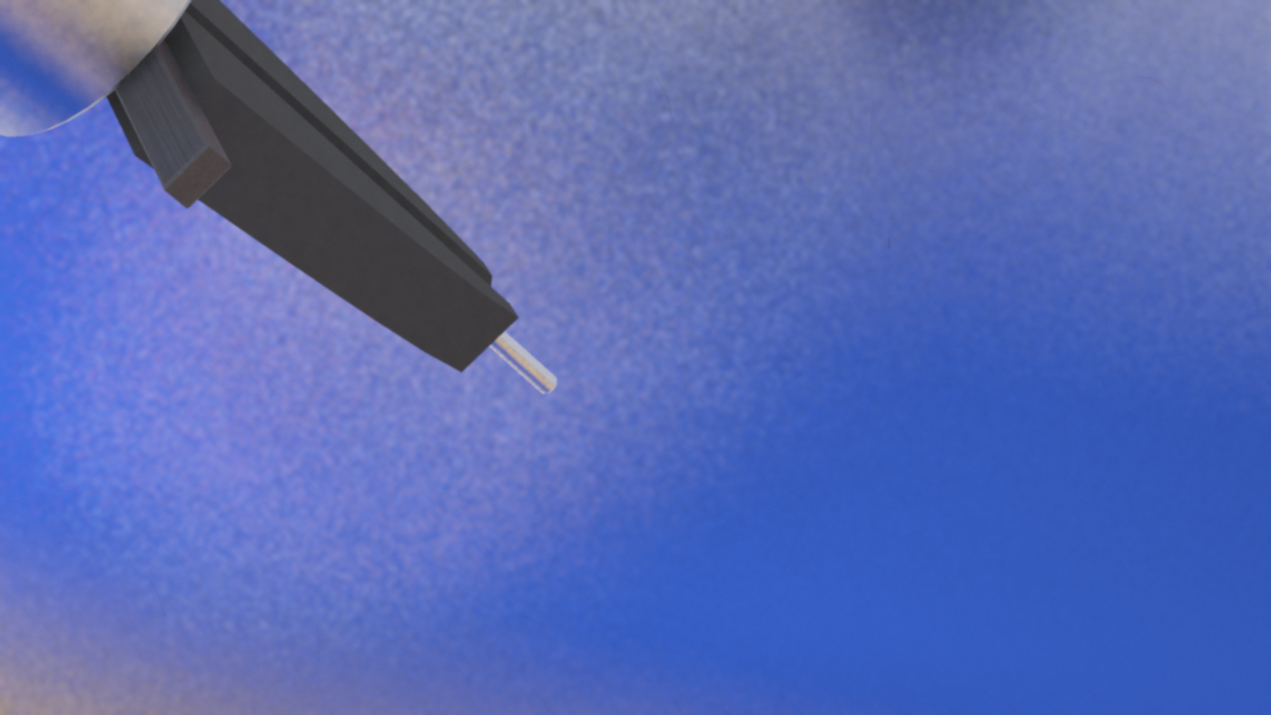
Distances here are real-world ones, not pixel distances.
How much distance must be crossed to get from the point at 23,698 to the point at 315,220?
1.195ft

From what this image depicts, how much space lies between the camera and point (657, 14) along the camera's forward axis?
0.716 m

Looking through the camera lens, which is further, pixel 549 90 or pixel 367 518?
pixel 367 518

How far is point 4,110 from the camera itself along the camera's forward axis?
541mm

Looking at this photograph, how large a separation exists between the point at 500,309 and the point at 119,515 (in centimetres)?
27.3

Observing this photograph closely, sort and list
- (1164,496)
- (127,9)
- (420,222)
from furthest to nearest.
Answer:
(1164,496) > (420,222) > (127,9)

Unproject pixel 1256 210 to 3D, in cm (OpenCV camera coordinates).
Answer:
(12.4, -2.9, 66.3)

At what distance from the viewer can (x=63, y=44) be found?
1.737 feet

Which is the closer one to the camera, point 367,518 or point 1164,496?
point 1164,496

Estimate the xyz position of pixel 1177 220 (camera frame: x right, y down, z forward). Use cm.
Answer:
(10.9, -2.8, 67.2)

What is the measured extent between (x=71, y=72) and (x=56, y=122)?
12mm

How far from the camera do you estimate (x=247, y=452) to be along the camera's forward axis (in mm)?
819

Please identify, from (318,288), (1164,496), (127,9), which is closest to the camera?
(127,9)

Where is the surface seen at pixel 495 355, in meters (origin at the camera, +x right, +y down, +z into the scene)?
(-0.032, -0.001, 0.770)

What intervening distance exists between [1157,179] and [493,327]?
150 mm

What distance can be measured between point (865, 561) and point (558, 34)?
0.135 meters

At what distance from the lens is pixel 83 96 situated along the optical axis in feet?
1.760

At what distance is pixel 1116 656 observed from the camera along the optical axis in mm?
715

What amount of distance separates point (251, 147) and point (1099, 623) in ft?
0.827

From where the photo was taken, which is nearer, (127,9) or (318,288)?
(127,9)

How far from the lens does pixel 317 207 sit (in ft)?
1.835

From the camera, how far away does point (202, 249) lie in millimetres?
803

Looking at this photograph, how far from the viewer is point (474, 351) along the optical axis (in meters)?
0.607
